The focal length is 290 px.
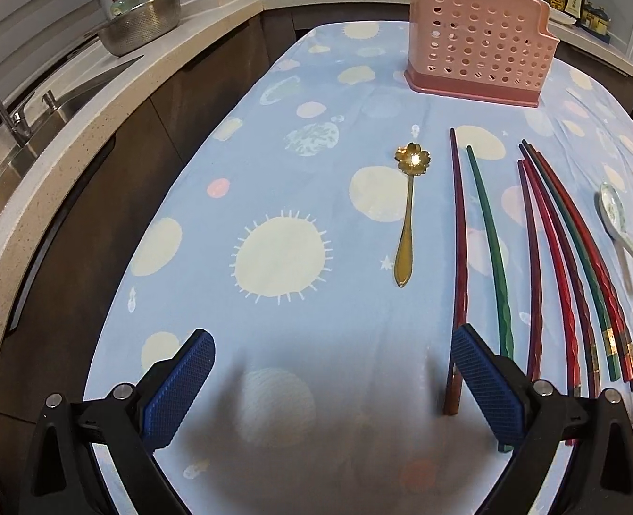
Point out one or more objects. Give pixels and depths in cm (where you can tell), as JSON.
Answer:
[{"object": "light blue cloth", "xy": [282, 201], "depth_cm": 21.1}, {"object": "gold flower-headed spoon", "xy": [408, 220], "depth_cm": 19.0}, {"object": "white ceramic spoon", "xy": [618, 220]}, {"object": "pink perforated utensil holder", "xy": [479, 48], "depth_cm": 21.0}, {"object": "metal colander", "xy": [138, 24]}]

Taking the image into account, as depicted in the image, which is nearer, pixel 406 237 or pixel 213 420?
pixel 213 420

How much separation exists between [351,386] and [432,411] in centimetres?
4.6

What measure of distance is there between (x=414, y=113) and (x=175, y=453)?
341 mm

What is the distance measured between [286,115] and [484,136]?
0.200 metres

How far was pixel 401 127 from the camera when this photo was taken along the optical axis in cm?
24.1

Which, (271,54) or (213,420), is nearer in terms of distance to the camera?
(213,420)

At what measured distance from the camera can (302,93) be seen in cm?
29.2

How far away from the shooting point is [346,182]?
21.3 cm

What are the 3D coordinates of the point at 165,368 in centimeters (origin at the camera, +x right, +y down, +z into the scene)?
(-5.0, 3.7, 8.2)

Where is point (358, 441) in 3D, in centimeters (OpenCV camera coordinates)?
(2.0, 9.5, 12.6)

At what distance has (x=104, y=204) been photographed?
323 mm

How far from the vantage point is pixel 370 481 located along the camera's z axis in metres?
0.114

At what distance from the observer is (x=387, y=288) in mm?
168

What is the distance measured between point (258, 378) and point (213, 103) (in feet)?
1.928

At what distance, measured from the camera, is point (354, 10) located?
56.0 cm

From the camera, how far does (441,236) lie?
18.0 cm

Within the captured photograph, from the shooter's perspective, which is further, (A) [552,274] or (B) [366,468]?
(A) [552,274]
